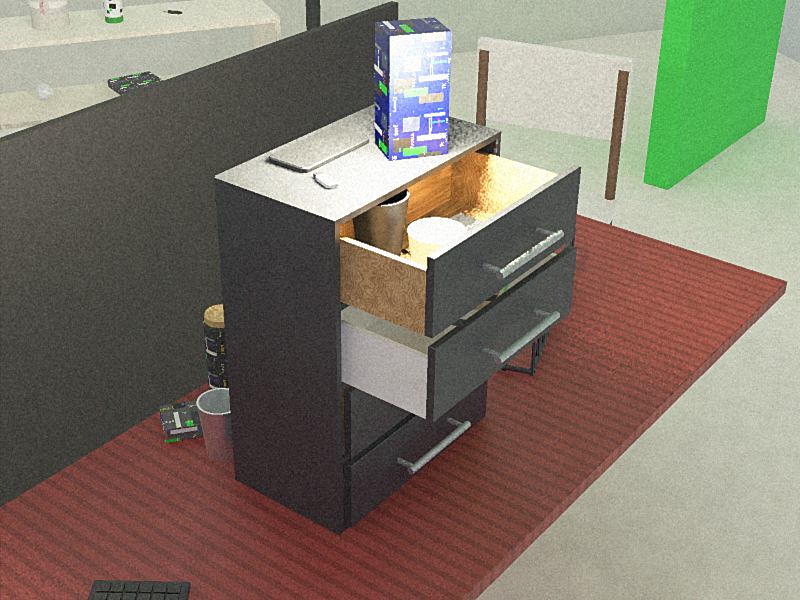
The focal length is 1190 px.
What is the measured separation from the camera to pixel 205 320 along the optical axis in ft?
6.410

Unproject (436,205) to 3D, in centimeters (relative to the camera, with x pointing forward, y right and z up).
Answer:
(177.0, 5.4, 14.1)

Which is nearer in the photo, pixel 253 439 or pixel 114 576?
pixel 114 576

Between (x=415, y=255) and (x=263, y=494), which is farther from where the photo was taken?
(x=263, y=494)

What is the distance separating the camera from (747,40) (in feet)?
14.860

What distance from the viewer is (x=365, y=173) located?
1582mm

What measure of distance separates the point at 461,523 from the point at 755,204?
289.2 centimetres

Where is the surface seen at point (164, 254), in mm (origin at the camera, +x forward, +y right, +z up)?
(2380, -472, 91)

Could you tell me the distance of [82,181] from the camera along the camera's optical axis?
215.0 centimetres

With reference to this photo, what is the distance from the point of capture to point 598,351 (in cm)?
214.6

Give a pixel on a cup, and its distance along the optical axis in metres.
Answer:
[216,423], 1.803 metres

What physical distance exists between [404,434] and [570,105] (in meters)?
1.636

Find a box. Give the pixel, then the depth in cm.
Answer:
(180, 421), 189.8 cm

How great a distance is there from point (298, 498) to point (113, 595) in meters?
0.299

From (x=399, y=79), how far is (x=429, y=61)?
0.046 m

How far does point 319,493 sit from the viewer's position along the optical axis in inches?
66.83

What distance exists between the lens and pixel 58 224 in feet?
7.012

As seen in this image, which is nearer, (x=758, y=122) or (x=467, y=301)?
(x=467, y=301)

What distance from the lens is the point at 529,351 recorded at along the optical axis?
2.143 metres
